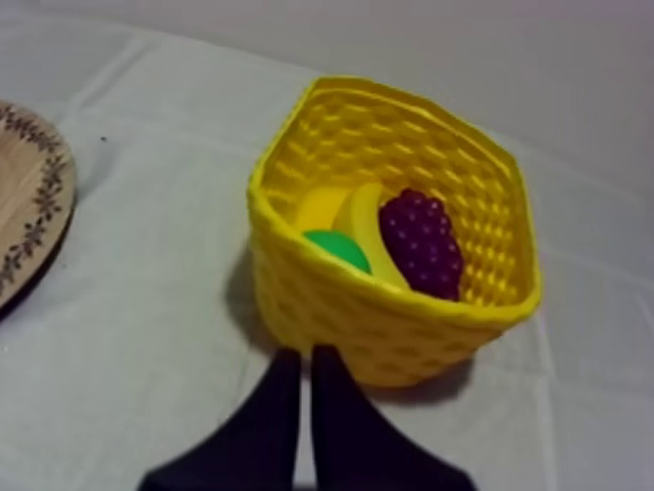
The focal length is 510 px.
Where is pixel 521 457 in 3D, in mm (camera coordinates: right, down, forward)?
(133, 145, 306)

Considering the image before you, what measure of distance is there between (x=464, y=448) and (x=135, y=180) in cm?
31.7

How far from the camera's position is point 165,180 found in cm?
40.0

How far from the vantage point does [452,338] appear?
0.827ft

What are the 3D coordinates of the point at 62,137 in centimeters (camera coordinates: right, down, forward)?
(-22.6, -9.2, 38.5)

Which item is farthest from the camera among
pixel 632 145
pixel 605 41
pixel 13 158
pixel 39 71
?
pixel 632 145

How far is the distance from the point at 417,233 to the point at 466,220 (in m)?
0.07

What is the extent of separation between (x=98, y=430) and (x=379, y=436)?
0.22m

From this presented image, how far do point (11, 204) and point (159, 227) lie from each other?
0.12m

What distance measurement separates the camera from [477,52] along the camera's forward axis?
0.58m

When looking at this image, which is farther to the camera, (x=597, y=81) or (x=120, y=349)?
(x=597, y=81)

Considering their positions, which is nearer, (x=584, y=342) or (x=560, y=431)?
(x=560, y=431)

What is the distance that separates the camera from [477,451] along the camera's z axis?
0.991 feet

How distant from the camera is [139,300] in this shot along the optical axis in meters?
0.31

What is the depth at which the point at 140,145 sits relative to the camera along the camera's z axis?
16.62 inches

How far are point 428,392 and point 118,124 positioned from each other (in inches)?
13.88

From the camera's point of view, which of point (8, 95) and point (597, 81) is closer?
point (8, 95)

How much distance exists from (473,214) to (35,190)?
349 millimetres

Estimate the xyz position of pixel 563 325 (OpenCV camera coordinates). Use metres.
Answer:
(0.210, 0.071, 0.414)

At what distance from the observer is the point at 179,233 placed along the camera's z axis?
14.32 inches

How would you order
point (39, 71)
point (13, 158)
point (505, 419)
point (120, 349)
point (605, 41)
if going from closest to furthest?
point (120, 349), point (505, 419), point (13, 158), point (39, 71), point (605, 41)

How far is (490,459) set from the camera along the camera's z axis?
30.0cm

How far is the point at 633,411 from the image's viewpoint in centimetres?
36.3
